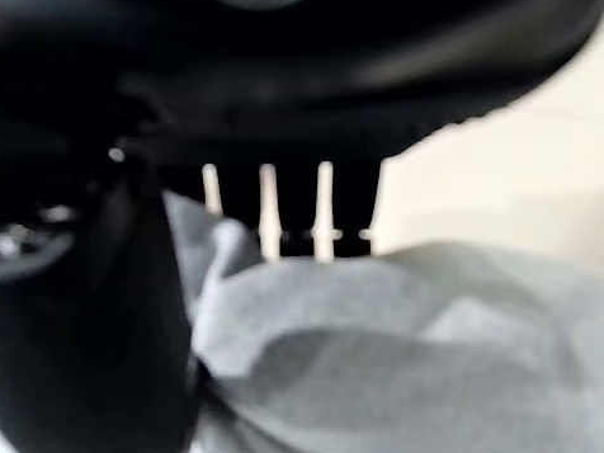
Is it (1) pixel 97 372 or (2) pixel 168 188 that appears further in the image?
(2) pixel 168 188

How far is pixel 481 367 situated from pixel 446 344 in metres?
0.01

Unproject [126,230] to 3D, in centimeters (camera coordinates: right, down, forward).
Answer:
(-2.9, 0.1, 6.2)

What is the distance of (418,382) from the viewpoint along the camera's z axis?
0.367 ft

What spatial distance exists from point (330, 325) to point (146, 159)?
71mm

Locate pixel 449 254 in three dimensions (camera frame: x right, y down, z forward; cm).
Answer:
(4.8, 0.9, 12.8)

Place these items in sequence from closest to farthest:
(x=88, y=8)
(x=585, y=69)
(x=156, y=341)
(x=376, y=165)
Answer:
(x=88, y=8)
(x=156, y=341)
(x=376, y=165)
(x=585, y=69)

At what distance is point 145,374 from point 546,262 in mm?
132

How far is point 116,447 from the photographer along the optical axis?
0.234 feet

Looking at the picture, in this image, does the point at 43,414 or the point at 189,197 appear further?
the point at 189,197

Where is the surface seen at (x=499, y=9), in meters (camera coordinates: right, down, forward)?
(0.024, -0.026, 0.048)

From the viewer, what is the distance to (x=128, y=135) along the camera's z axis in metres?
0.06

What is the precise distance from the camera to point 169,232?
77mm

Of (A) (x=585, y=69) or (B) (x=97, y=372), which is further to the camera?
(A) (x=585, y=69)

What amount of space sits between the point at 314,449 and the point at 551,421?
0.07 meters

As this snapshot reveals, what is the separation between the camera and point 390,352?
114mm

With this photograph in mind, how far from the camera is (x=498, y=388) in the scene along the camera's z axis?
112mm

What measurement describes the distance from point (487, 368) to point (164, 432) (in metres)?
0.09

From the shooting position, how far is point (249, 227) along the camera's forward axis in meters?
0.13

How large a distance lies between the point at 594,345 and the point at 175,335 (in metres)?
0.12

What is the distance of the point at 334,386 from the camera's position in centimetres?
11.1

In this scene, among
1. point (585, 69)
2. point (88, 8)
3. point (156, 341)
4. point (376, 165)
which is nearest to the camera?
point (88, 8)

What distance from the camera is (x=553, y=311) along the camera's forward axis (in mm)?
122
